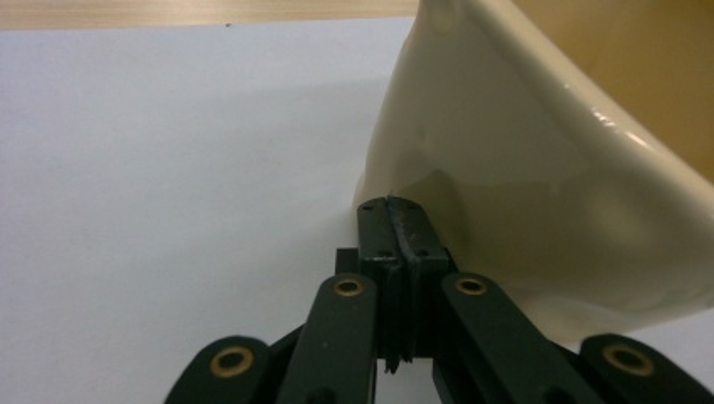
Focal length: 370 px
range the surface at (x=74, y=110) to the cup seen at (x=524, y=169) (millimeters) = 193
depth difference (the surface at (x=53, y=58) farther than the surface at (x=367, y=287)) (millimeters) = 110
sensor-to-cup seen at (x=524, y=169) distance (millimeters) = 71
